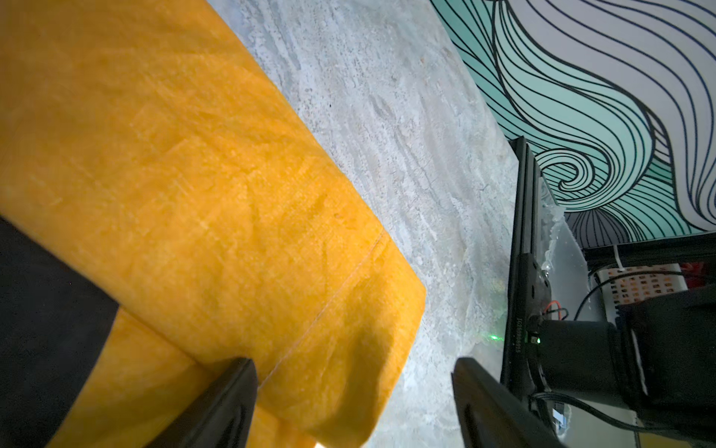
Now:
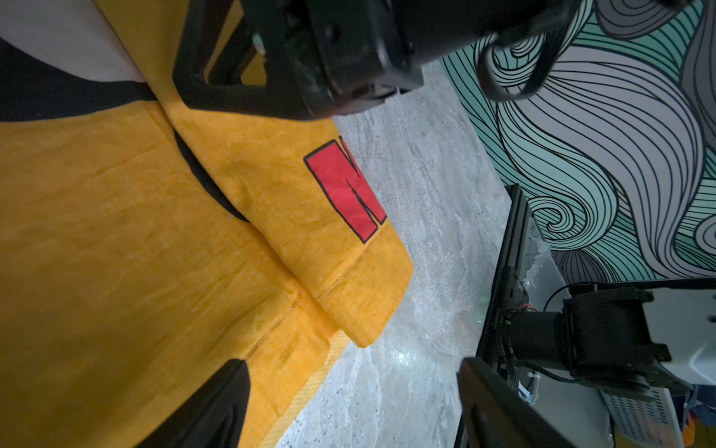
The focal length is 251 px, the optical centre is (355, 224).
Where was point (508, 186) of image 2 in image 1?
[511, 141]
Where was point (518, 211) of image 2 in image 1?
[526, 173]
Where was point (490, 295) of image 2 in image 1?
[507, 303]
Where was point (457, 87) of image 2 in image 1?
[436, 9]
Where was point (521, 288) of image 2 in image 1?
[542, 279]
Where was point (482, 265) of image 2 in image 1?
[493, 263]
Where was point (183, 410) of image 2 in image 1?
on the gripper
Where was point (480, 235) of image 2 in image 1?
[487, 221]
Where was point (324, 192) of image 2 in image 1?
moved
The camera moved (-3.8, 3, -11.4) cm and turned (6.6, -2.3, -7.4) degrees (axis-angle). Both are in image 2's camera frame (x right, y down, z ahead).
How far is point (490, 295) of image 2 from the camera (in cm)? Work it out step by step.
Same point in image 1: (507, 303)
Lens distortion: small
Corrected for the turn = (507, 303) rotated by (-6.6, 2.3, 7.4) degrees = (515, 360)
Disparity in y = 360 - 295 = 65 px
Pixels from centre = 360 - 224 = 136 px
Depth = (focal length * move down - pixels from centre * move ahead) / disparity = (251 * 3 - 136 * (-11.4)) / 65 = (753 - (-1550.4)) / 65 = 2303.4 / 65 = 35.4 cm
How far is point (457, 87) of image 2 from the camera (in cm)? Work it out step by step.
Same point in image 1: (436, 9)
Lens distortion: small, but non-square pixels can throw off triangulation
Depth ≈ 47.4 cm
